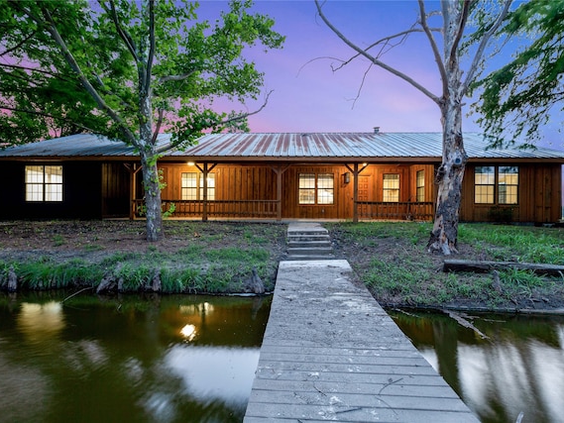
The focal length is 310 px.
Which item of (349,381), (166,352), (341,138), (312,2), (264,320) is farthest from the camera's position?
(341,138)

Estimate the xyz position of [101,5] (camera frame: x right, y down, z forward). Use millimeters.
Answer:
(-4483, -5115, 7573)

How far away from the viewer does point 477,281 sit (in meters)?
5.87

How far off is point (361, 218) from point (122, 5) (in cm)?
1082

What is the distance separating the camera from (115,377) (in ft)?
11.1

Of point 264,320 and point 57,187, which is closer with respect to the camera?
point 264,320

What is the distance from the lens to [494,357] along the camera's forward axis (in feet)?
13.1

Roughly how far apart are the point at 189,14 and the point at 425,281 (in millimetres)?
9012

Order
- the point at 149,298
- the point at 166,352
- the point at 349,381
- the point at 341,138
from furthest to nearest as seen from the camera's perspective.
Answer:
the point at 341,138, the point at 149,298, the point at 166,352, the point at 349,381

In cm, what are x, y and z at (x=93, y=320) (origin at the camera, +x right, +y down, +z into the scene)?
(-308, 178, 498)

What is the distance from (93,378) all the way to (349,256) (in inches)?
230

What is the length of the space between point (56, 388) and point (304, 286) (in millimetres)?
3522

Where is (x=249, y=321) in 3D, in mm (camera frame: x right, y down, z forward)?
(-535, 1784, 5014)

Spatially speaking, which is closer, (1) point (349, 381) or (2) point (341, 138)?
(1) point (349, 381)

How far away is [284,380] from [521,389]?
272 cm

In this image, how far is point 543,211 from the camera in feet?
43.6

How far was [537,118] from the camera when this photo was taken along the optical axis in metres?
10.6

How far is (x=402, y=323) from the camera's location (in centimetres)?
485

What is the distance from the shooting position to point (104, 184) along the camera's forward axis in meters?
14.1

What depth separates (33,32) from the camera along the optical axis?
7788mm

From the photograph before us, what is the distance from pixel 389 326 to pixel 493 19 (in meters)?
10.0

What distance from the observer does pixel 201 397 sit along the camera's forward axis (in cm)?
317
